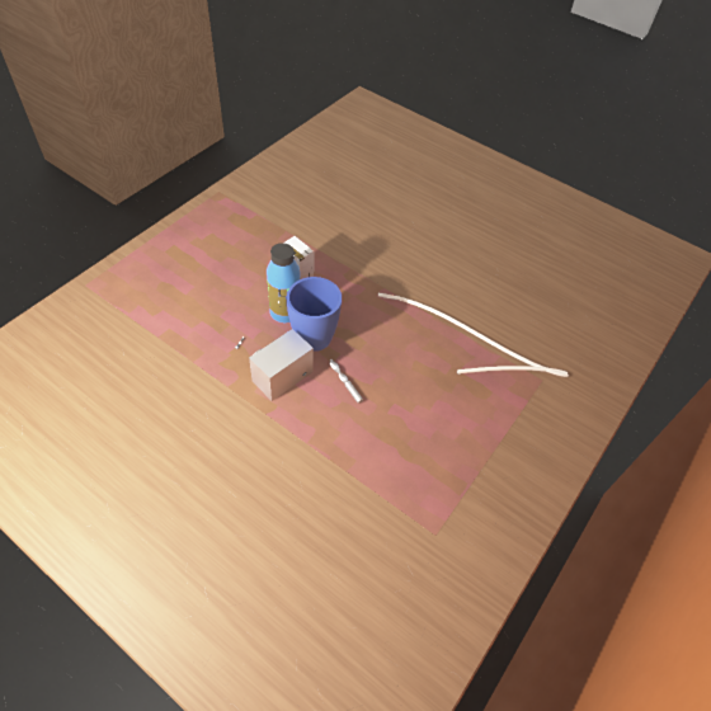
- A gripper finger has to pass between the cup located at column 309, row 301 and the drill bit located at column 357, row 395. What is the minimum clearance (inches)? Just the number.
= 0.9
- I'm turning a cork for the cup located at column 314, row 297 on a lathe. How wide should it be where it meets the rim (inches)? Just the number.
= 2.5
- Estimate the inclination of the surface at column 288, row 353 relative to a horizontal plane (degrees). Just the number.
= 1
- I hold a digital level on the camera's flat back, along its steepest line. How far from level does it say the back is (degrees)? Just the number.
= 36
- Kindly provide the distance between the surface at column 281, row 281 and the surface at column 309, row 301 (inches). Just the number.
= 2.2
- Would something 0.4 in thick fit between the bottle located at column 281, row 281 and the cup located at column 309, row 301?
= No
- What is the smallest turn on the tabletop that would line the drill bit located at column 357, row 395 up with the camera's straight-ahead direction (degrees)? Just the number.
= 37
